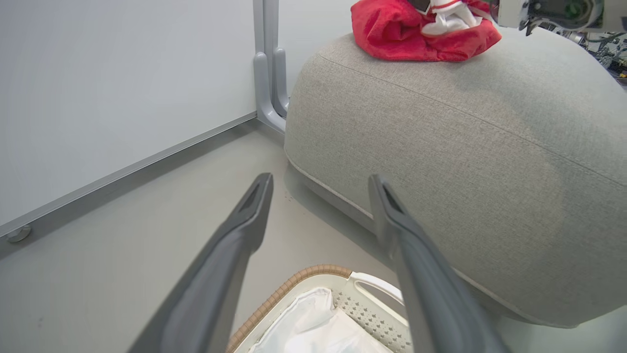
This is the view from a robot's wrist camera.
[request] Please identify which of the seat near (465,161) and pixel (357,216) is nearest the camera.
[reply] Should be the seat near (465,161).
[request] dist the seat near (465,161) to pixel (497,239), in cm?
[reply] Close to 10.9cm.
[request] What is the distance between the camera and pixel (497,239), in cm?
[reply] The camera is 29.8cm from pixel (497,239).
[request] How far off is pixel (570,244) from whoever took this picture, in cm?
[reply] The camera is 26.0cm from pixel (570,244).
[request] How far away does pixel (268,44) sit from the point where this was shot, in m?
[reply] Roughly 0.640m.
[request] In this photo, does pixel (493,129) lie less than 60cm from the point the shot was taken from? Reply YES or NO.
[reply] YES
